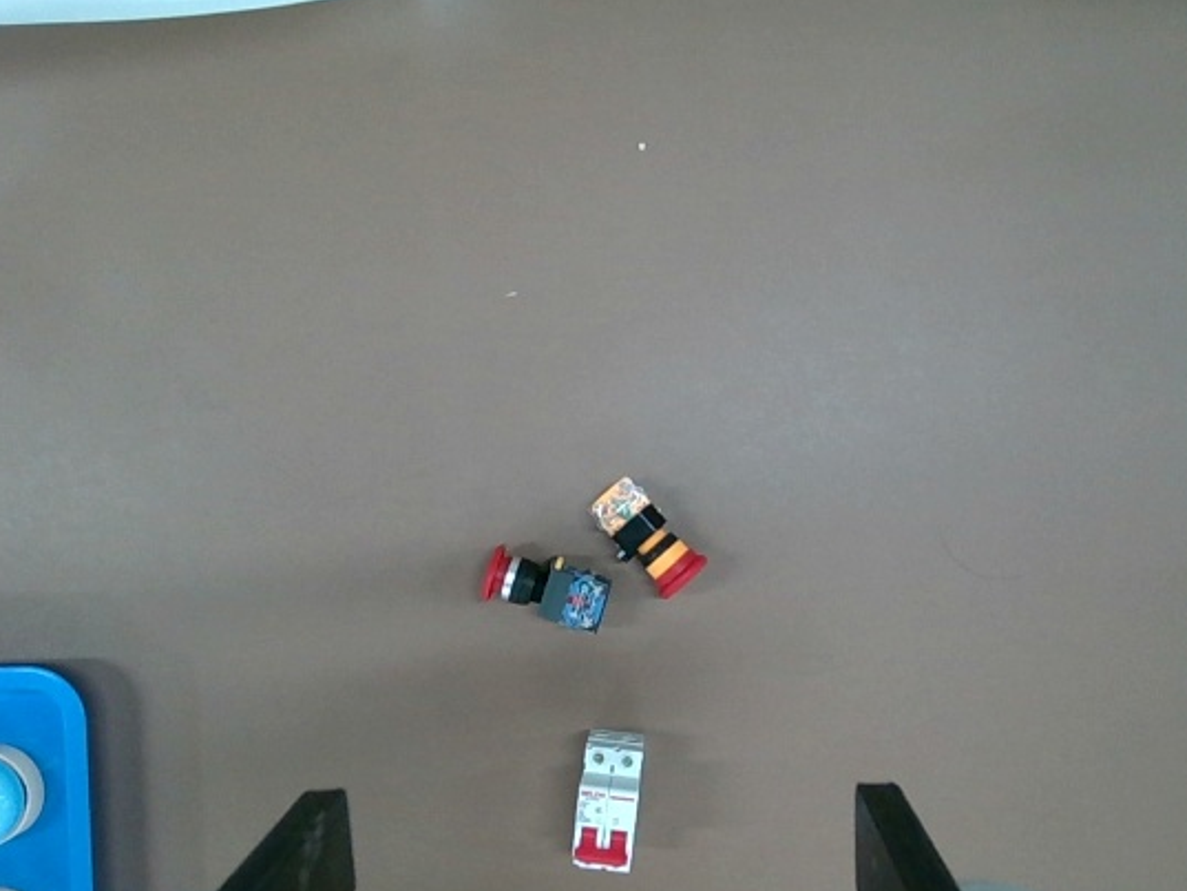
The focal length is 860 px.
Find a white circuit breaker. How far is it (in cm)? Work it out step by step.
Position in the image: (606, 801)
Edge pixels: (599, 870), (616, 731)
Size in pixels = √((616 − 599)² + (870 − 731)²) = 140 px
Physical size ≈ 8.2 cm
Distance from the camera = focal length × physical size / size in pixels = 860 × 8.2 / 140 = 50.4 cm
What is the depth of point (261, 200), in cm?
56.0
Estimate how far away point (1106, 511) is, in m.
0.56
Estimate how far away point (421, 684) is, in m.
0.57
